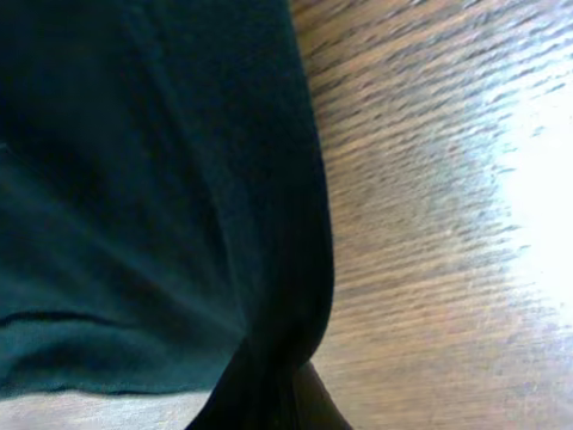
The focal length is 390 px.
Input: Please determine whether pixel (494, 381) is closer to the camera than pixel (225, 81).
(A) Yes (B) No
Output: B
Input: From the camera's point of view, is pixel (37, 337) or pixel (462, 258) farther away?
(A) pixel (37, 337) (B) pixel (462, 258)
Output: A
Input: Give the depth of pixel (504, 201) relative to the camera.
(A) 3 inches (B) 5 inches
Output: A
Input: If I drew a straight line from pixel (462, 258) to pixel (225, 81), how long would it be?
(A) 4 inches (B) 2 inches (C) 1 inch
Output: B
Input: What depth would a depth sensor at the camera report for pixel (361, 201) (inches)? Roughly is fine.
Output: 3 inches
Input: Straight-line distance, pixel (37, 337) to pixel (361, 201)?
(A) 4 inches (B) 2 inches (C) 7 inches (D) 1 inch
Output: A
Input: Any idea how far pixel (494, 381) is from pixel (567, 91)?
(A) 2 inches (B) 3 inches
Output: B
